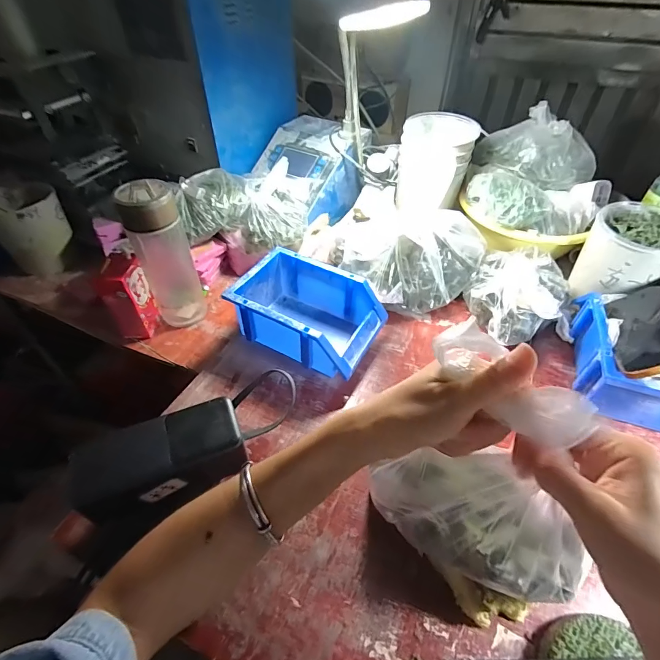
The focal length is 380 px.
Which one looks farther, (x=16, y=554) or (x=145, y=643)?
(x=16, y=554)

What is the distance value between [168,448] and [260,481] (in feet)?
0.33

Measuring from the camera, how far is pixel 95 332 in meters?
0.66

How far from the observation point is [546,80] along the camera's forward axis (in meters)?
1.06

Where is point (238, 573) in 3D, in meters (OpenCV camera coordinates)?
(-0.060, 0.160, 0.247)

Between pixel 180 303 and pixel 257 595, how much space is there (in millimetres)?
411

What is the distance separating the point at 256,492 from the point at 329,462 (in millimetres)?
52

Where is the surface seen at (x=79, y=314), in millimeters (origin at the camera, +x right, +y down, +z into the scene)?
(-432, -26, 648)

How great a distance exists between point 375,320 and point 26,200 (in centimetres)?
66.0

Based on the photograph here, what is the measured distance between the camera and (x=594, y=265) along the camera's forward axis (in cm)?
54.0

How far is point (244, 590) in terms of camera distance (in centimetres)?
31.9

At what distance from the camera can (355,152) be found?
68.6 centimetres

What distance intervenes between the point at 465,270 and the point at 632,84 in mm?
958

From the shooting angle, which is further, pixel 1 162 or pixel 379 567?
pixel 1 162

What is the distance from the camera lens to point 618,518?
18.5 centimetres

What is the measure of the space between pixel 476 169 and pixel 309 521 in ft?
2.05

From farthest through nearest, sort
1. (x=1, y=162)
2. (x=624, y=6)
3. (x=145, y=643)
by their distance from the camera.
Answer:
1. (x=624, y=6)
2. (x=1, y=162)
3. (x=145, y=643)

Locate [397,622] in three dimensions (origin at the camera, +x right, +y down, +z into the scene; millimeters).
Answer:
(55, 240, 308)

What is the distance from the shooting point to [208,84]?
565 mm

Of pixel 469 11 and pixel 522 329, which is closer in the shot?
pixel 522 329

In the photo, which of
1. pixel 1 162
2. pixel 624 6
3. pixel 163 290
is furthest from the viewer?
pixel 624 6

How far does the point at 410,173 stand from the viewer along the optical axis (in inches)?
24.86

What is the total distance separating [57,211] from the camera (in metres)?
0.63
